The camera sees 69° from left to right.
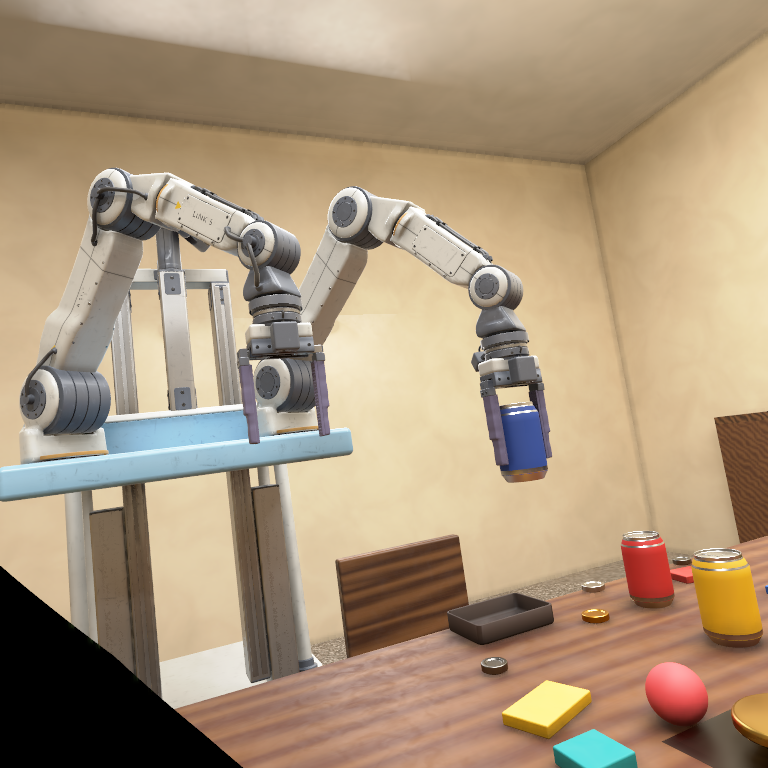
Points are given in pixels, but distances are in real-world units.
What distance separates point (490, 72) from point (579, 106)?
883mm

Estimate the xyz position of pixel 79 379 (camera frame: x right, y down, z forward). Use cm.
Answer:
(-48.4, -0.7, 87.8)

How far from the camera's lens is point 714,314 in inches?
151.18

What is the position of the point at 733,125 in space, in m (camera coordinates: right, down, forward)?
(2.292, -1.695, 3.622)

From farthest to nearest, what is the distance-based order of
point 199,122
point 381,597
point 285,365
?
1. point 199,122
2. point 381,597
3. point 285,365

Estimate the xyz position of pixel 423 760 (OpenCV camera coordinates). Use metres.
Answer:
(0.038, 0.363, 0.533)

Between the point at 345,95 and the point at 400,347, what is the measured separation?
1.637 meters

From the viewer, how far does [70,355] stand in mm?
866

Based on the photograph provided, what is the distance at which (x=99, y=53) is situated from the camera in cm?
285.9

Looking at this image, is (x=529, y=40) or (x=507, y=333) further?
(x=529, y=40)

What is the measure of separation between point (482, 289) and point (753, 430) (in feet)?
11.664

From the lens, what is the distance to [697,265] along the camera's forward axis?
392.8cm

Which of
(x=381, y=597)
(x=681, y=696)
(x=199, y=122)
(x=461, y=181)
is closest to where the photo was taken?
(x=681, y=696)

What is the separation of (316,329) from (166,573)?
2.584 meters

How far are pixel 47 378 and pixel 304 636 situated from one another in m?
0.779

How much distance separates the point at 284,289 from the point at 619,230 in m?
4.489

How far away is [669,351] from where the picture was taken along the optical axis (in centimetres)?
418.9

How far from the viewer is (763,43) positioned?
3416mm

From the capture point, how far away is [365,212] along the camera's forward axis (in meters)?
0.910

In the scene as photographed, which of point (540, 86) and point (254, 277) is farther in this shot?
point (540, 86)

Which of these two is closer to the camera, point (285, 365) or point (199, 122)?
point (285, 365)

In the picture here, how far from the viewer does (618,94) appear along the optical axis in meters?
3.844

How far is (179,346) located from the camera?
1.077 metres
